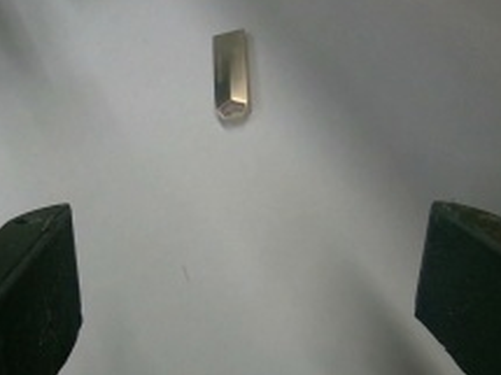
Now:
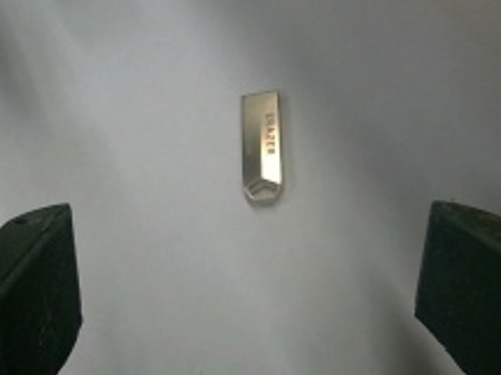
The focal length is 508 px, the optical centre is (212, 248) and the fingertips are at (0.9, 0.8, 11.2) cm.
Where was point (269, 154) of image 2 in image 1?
[237, 80]
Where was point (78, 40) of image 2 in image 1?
[71, 4]
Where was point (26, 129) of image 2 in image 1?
[29, 84]
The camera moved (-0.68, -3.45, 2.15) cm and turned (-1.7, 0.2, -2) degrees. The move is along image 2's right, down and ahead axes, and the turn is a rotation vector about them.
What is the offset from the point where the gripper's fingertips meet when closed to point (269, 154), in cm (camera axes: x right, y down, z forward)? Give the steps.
Same point in image 1: (237, 80)
Lens distortion: small
Corrected for the turn = (237, 80) rotated by (1.7, -0.2, 2) degrees = (242, 64)
Shift in y = 64 - 154 = -90 px
Pixels from centre = 64 - 248 = -184 px
Depth = (focal length * move down - pixels from centre * move ahead) / shift = (508 * (-3.45) - (-184) * 2.15) / (-90) = (-1752.6 - (-395.6)) / (-90) = -1357 / (-90) = 15.1 cm
Right of the camera = (x - centre x) * depth / focal length = (269 - 212) * 15.1 / 508 = 1.7 cm
Down from the camera = (y - centre y) * depth / focal length = (154 - 248) * 15.1 / 508 = -2.8 cm
From the fingertips = (right, down, depth) - fingertips = (1.7, -2.8, 15.1) - (0.9, 0.8, 11.2) = (0.8, -3.6, 3.9) cm
Between the fingers? no
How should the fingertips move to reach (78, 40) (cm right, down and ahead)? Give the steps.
Same point in image 1: (71, 4)
Lens distortion: small
Corrected for the turn = (71, 4) rotated by (1.7, -0.2, 2) degrees = (76, -20)
Shift in y = -20 - 40 = -60 px
Pixels from centre = -20 - 248 = -268 px
Depth = (focal length * move down - pixels from centre * move ahead) / shift = (508 * (-3.45) - (-268) * 2.15) / (-60) = (-1752.6 - (-576.2)) / (-60) = -1176.4 / (-60) = 19.6 cm
Right of the camera = (x - centre x) * depth / focal length = (78 - 212) * 19.6 / 508 = -5.2 cm
Down from the camera = (y - centre y) * depth / focal length = (40 - 248) * 19.6 / 508 = -8.0 cm
From the fingertips = (right, down, depth) - fingertips = (-5.2, -8.0, 19.6) - (0.9, 0.8, 11.2) = (-6.1, -8.8, 8.4) cm
Between the fingers? no
